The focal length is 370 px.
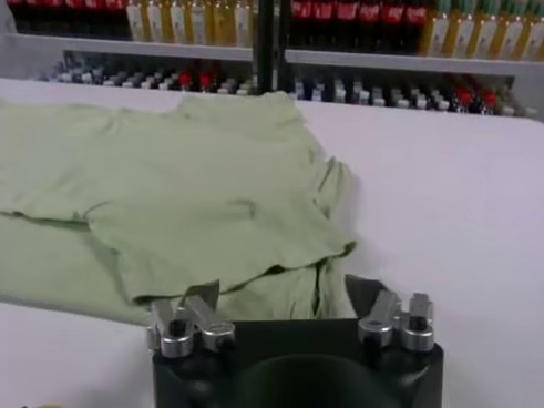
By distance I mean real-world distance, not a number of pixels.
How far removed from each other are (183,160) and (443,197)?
0.915 feet

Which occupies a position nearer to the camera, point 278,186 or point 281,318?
point 281,318

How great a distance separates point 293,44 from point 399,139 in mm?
866

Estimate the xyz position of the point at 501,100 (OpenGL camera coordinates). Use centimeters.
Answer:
(81.5, 36.8, -128.9)

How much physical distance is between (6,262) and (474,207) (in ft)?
1.331

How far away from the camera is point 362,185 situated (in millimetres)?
379

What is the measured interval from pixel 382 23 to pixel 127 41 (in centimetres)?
84.8

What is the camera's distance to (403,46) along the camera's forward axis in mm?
1193

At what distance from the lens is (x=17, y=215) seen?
325 millimetres

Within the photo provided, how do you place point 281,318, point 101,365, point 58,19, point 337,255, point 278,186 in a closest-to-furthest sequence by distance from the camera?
point 101,365, point 281,318, point 337,255, point 278,186, point 58,19

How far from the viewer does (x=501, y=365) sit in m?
0.216

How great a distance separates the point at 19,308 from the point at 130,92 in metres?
0.436

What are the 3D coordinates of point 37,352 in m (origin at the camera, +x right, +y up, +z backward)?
(-0.139, -0.088, -0.217)

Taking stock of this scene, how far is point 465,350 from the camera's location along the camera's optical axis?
0.732 ft

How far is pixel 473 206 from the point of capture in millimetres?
353

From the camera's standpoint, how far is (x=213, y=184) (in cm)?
37.2

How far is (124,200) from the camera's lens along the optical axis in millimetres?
342

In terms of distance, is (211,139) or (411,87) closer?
(211,139)

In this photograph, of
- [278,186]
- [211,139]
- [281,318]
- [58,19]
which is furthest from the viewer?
[58,19]

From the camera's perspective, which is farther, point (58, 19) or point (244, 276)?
point (58, 19)

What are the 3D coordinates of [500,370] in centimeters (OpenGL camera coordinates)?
(13.5, -9.9, -21.2)

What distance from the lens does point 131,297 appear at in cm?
24.6

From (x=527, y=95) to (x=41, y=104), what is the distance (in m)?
1.580
